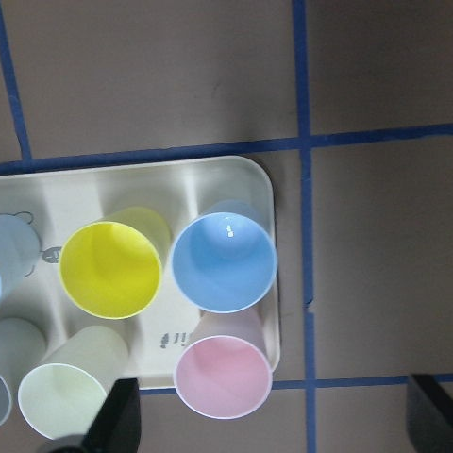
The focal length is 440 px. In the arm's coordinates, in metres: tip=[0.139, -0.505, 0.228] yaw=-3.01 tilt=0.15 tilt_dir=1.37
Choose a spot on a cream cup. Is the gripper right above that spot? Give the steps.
Cream cup: at (75, 391)
Where the gripper would land: (265, 249)
Gap right in the picture ≈ -0.161 m
Gap up in the picture ≈ -0.125 m
Picture right, in the arm's axes = (cos(yaw), sin(yaw)) = (cos(-3.01), sin(-3.01)) = (-0.991, -0.131)
Picture up, in the arm's axes = (-sin(yaw), cos(yaw)) = (0.131, -0.991)
Move = gap right * picture right + gap up * picture up = -0.161 * (-0.991, -0.131) + (-0.125) * (0.131, -0.991) = (0.143, 0.145) m
Target = tip + move = (0.139, -0.505) + (0.143, 0.145) = (0.282, -0.360) m
Distance to move = sqrt(0.143^2 + 0.145^2) = 0.204 m
Lined up (within 0.02 m)? 0.204 >= 0.02, so no
